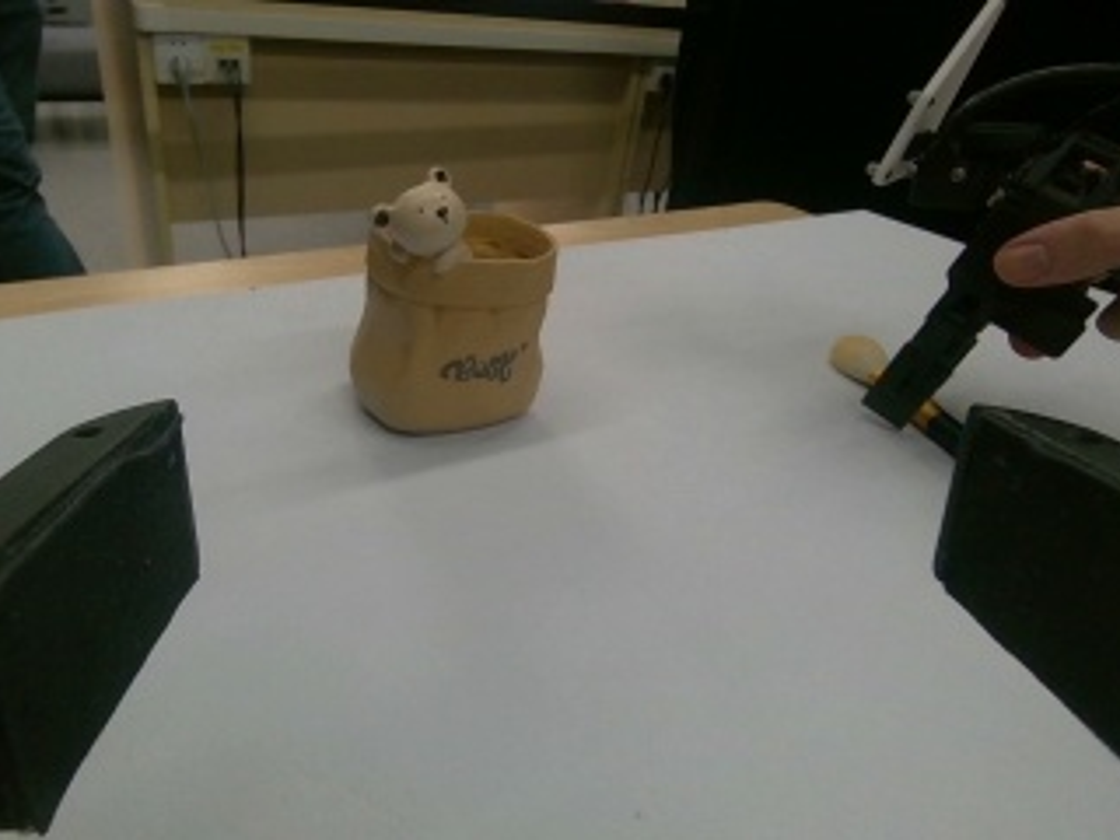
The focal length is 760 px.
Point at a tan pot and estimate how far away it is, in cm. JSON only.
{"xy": [446, 355], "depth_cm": 30.0}
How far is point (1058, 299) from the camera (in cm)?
31.1
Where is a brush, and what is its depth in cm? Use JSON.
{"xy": [859, 358], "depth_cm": 40.7}
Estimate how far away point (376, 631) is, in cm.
22.9
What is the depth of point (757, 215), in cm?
75.1
